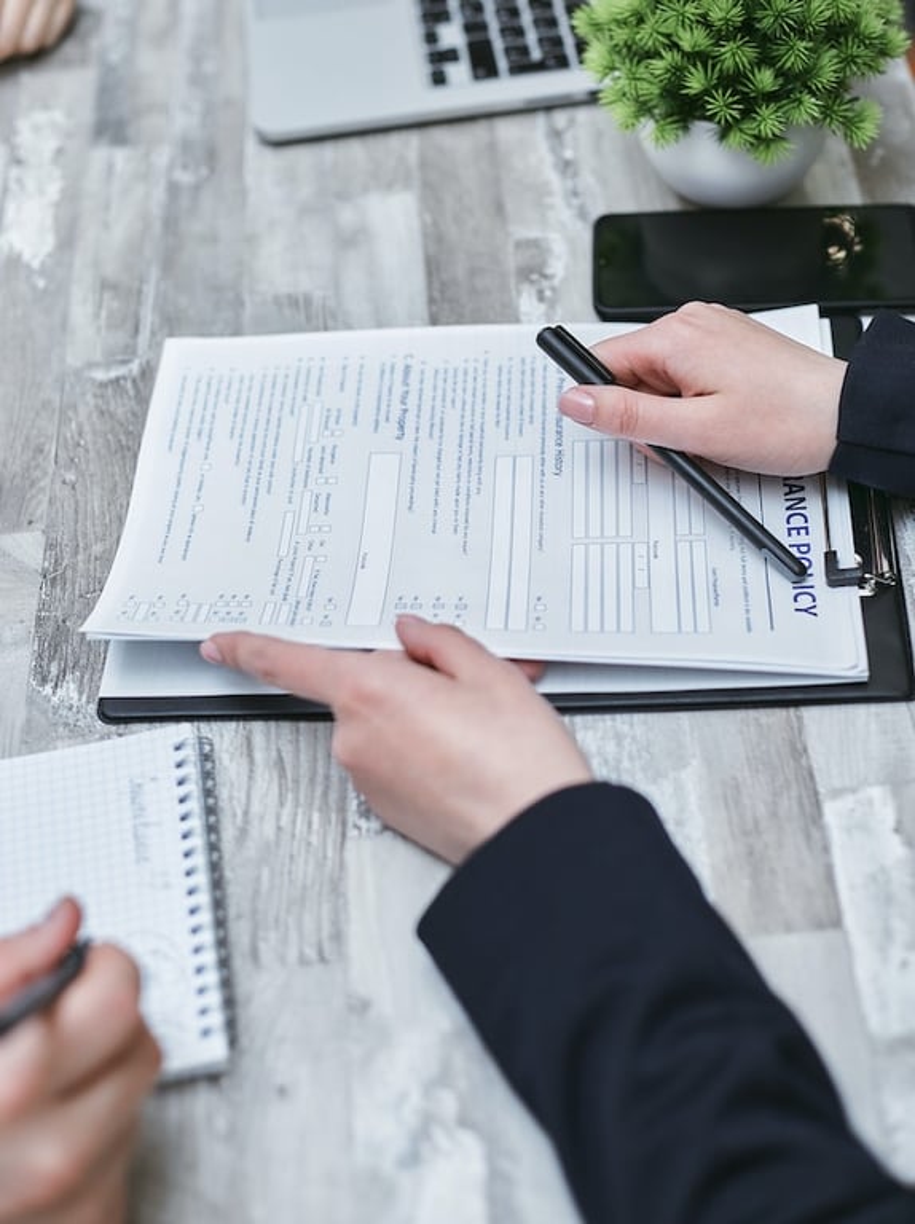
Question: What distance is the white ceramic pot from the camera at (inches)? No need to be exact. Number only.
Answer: 38

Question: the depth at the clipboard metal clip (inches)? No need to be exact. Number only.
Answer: 33

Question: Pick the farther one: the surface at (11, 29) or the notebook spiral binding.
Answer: surface at (11, 29)

